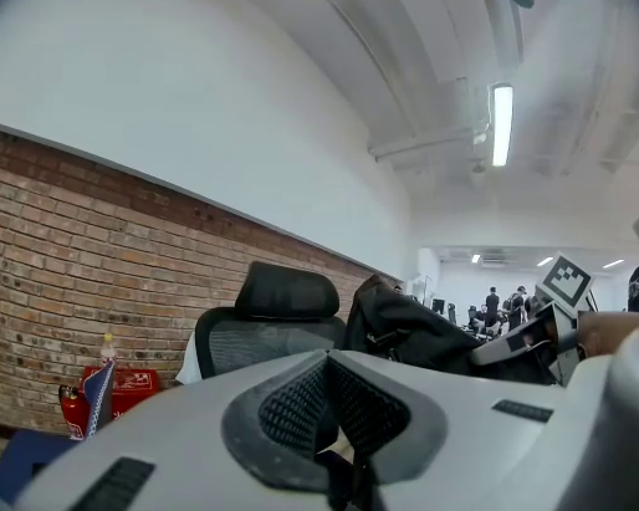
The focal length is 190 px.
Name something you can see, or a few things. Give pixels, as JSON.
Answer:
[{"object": "bag", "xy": [422, 330]}]

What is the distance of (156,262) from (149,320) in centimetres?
27.5

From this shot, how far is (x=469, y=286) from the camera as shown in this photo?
193.02 inches

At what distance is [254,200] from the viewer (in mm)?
978

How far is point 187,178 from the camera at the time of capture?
27.88 inches

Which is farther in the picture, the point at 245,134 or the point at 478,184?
the point at 478,184

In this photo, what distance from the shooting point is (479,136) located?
131.2 centimetres

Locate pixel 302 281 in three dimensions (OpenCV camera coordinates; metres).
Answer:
(-0.055, 0.085, 0.602)

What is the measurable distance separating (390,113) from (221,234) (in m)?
2.145

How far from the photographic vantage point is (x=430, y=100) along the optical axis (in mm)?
1534

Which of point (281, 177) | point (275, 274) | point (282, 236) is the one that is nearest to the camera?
point (275, 274)

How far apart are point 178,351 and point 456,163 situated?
3727mm

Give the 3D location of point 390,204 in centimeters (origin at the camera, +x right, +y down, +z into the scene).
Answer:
(100.5, -72.3, 250.8)

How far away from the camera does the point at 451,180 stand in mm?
2789

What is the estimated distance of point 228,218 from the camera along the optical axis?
3.254 ft

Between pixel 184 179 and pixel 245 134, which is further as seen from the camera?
pixel 245 134

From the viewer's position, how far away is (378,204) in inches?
85.58

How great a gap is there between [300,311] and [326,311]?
3.97 inches
